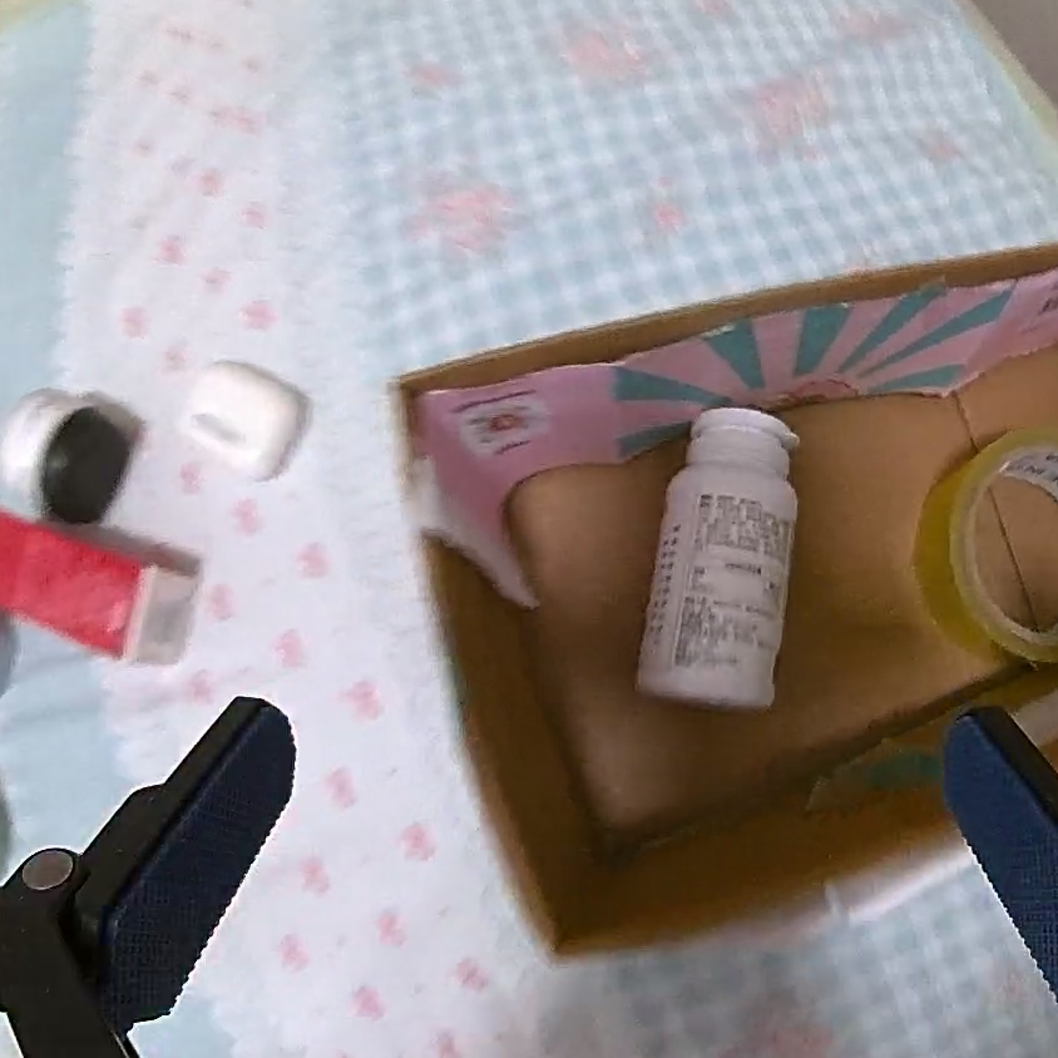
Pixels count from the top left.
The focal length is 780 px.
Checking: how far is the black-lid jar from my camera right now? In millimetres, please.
277mm
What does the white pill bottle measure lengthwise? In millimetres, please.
105mm
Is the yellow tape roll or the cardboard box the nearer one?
the cardboard box
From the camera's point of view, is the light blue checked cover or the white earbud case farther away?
the light blue checked cover
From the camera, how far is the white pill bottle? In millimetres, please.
254mm
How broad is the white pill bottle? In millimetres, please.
46mm
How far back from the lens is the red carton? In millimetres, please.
255mm
